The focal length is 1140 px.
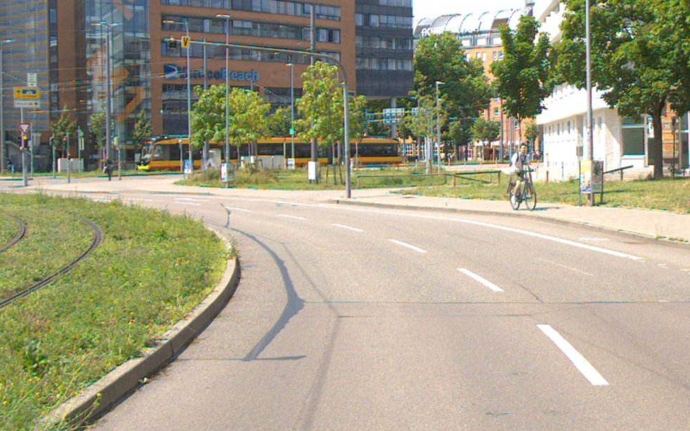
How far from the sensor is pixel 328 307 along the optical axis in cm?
1276

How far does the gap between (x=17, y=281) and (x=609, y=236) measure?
14.1 meters

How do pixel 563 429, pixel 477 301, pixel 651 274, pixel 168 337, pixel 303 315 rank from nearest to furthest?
pixel 563 429 < pixel 168 337 < pixel 303 315 < pixel 477 301 < pixel 651 274

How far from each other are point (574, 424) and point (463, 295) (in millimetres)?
7056

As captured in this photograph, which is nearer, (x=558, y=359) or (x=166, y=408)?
(x=166, y=408)

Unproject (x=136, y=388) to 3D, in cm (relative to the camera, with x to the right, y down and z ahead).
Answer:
(-140, 112, 798)

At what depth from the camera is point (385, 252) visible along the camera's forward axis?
20569 millimetres

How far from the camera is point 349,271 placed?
56.2 ft

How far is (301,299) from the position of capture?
44.8 feet

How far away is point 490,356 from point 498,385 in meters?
1.24

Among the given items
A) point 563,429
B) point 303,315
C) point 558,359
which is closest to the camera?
point 563,429

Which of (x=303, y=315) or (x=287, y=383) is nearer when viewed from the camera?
(x=287, y=383)

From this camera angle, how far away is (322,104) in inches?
2233

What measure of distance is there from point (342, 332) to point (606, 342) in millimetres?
2480

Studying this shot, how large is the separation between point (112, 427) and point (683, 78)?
37032 mm

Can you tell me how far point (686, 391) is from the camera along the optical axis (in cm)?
778

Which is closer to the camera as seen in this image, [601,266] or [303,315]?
[303,315]

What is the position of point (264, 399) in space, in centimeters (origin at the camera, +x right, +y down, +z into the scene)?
(-53, 118, 785)

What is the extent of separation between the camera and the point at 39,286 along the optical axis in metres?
13.9

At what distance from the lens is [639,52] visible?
1648 inches

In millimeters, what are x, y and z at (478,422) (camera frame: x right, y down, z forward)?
(817, 1205, 6978)

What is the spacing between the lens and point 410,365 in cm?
906

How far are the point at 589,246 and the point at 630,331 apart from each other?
36.4ft
